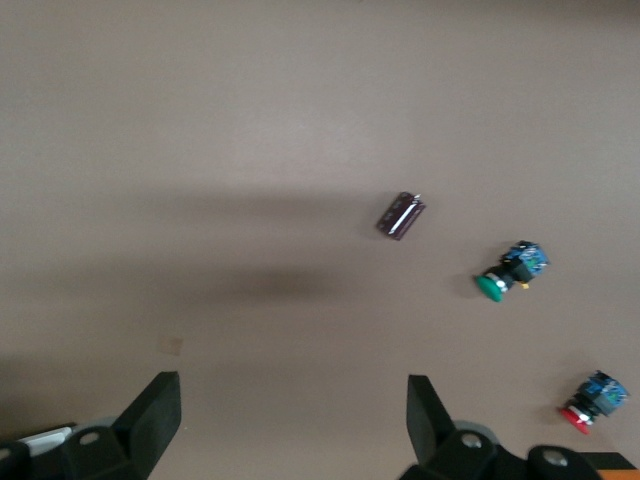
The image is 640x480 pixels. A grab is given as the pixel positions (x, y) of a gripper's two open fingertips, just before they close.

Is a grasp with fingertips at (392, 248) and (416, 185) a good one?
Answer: Yes

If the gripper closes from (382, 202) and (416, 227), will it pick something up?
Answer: Yes

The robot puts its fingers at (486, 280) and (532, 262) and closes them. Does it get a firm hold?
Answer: No

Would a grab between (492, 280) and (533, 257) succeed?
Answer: No

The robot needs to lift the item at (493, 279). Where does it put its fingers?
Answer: [[496, 252], [521, 289]]

